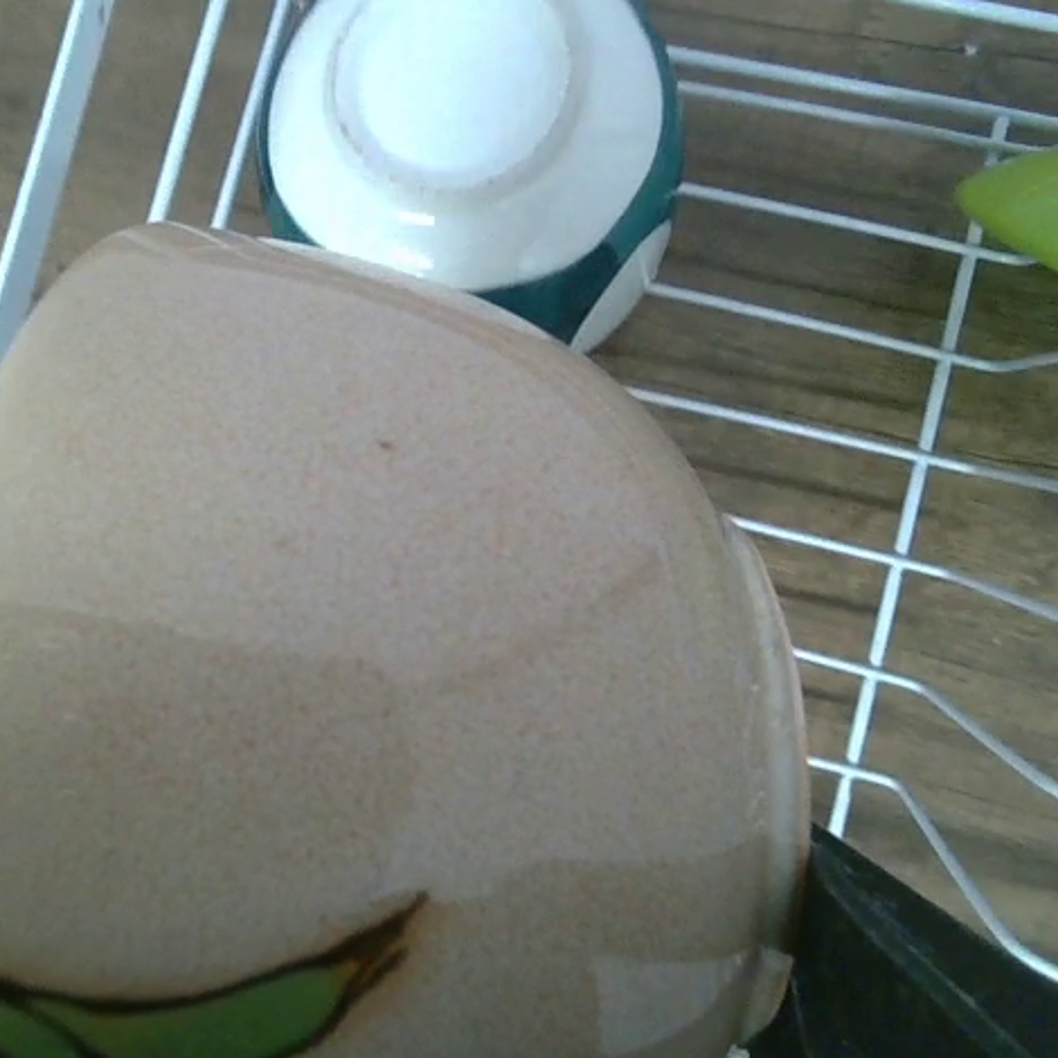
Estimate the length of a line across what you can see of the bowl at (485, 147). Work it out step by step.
Actual size ≈ 10.3 cm
Opposite edges: (259, 175), (680, 175)
Size in the image = 680 - 259 = 421 px
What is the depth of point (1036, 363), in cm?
26.0
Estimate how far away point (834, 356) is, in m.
0.266
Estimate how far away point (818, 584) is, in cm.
26.2
